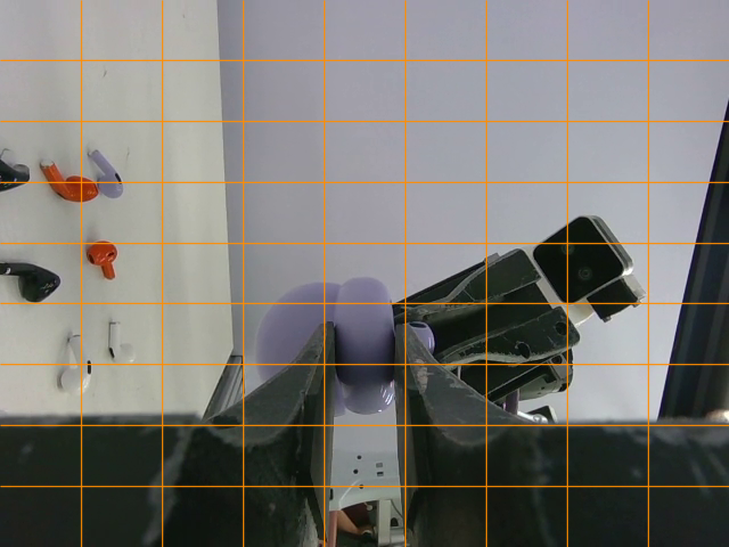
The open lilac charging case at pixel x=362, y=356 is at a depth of 14.0 centimetres.
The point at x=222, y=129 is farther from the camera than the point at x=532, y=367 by 49.0 centimetres.
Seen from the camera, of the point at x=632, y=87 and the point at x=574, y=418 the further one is the point at x=574, y=418.
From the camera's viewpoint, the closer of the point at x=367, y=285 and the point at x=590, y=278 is the point at x=367, y=285.
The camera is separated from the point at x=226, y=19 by 69.1 centimetres.
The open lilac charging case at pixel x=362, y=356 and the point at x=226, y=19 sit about 73.0 centimetres from each other.
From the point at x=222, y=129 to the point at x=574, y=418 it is 90.0 centimetres.
